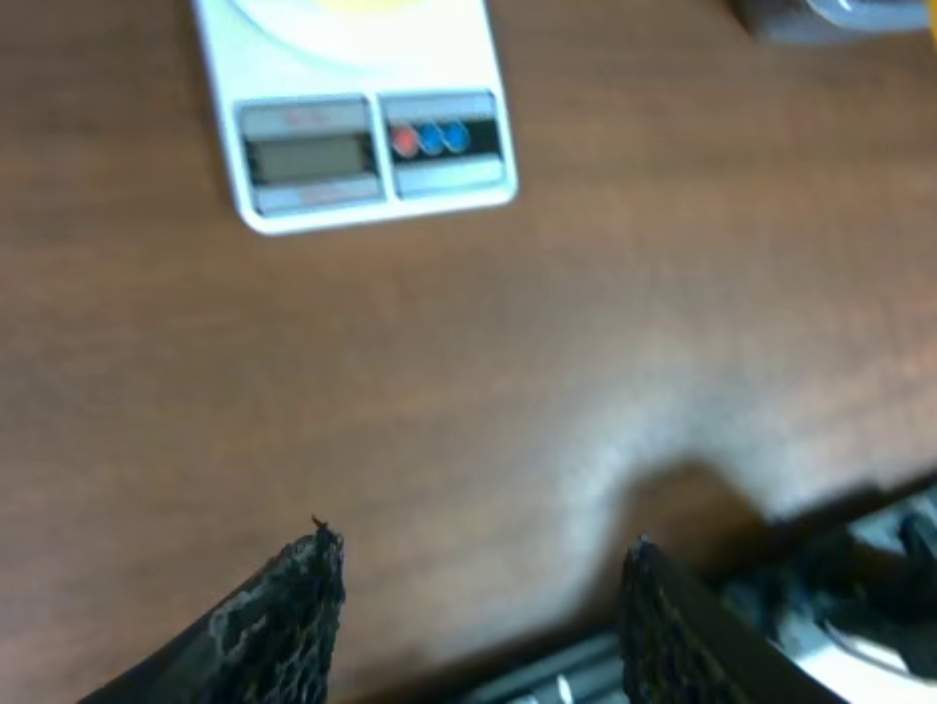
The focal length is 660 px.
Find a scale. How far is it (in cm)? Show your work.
Pixel: (354, 69)
Opposite edges: (217, 110), (496, 71)
Size in pixels = sqrt((496 - 217)^2 + (110 - 71)^2) = 282 px
Real size: about 15.2 cm
Depth = focal length * real size / size in pixels = 660 * 15.2 / 282 = 35.6 cm
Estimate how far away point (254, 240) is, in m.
0.338
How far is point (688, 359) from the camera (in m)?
0.436
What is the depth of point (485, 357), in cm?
38.2
